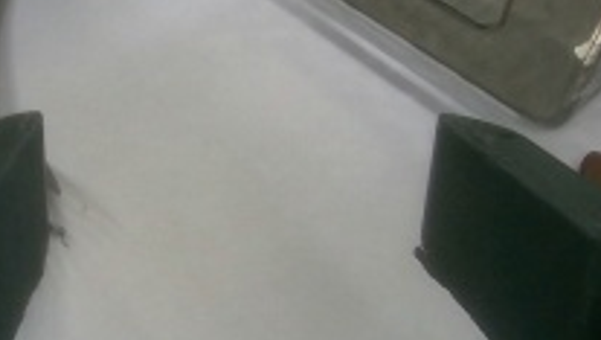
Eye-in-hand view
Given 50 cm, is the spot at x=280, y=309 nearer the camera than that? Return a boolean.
True
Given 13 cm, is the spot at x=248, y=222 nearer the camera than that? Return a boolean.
False
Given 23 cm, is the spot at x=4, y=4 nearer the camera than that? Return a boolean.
False
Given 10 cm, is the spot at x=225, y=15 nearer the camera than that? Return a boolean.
False
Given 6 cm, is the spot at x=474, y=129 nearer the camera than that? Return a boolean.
False
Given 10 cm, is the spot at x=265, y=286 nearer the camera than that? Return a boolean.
False
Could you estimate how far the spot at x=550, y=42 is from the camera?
24.3 cm
